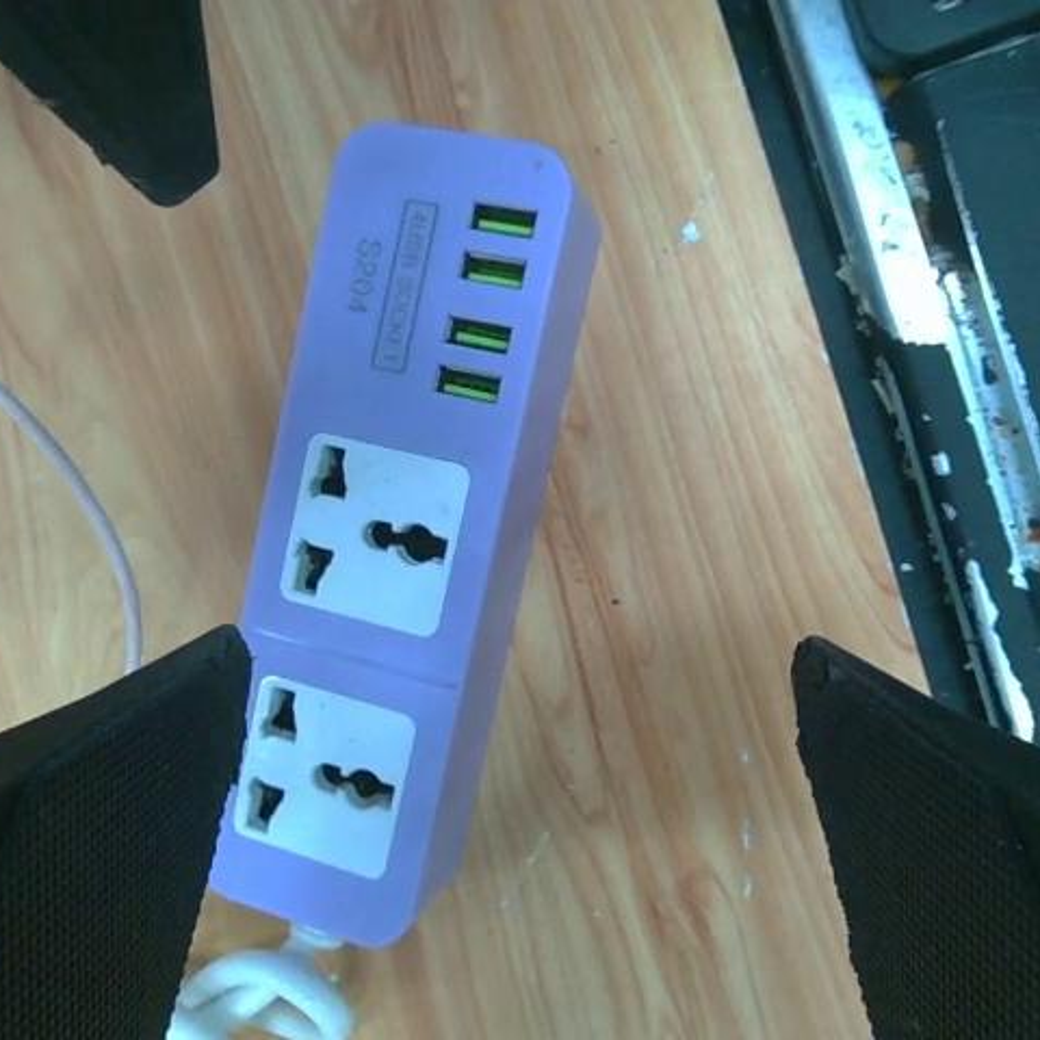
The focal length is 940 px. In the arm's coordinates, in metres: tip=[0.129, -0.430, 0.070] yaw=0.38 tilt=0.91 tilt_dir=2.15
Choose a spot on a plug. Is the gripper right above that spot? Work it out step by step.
Plug: at (456, 250)
Spot straight below the gripper: (584, 620)
Error right in the image ≈ -0.019 m
Error up in the image ≈ 0.071 m
Image right, in the arm's axes = (cos(yaw), sin(yaw)) = (cos(0.38), sin(0.38)) = (0.929, 0.371)
Image up, in the arm's axes = (-sin(yaw), cos(yaw)) = (-0.371, 0.929)
Move = error right × image right + error up × image up = -0.019 × (0.929, 0.371) + 0.071 × (-0.371, 0.929) = (-0.044, 0.059) m
New position = tip + move = (0.129, -0.430) + (-0.044, 0.059) = (0.085, -0.371) m
Distance to move = √((-0.044)² + 0.059²) = 0.074 m
Lined up (within 0.02 m)? 0.074 ≥ 0.02, so no
